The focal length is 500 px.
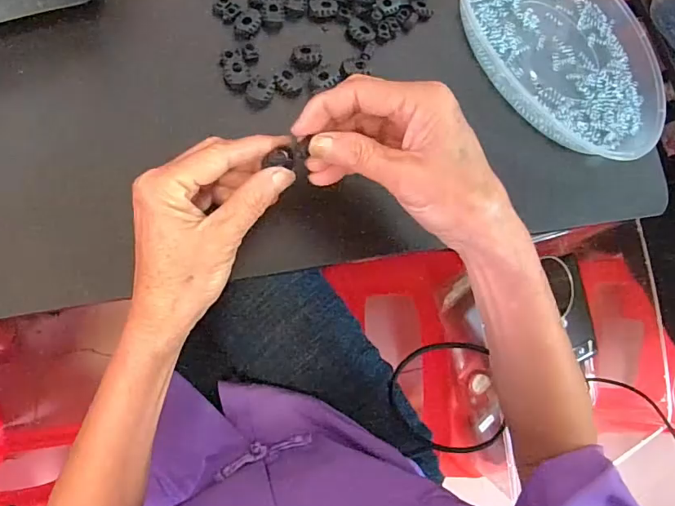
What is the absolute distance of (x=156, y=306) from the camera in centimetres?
24.3

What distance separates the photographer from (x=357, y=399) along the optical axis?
1.429 ft

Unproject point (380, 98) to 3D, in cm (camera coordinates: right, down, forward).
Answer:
(2.3, -7.7, 24.2)

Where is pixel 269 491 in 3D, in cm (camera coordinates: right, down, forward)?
(-4.7, 18.5, 35.6)

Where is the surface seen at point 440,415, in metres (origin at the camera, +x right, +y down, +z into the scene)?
(0.143, 0.212, 0.635)

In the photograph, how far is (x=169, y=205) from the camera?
239 millimetres

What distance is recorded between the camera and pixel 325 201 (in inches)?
13.41

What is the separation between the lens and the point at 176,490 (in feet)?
1.26

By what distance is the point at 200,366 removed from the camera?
43.1 centimetres

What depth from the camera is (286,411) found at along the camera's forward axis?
0.41 m

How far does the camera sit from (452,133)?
0.783 feet

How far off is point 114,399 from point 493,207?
8.91 inches

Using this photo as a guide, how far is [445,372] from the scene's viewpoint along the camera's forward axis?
0.64m
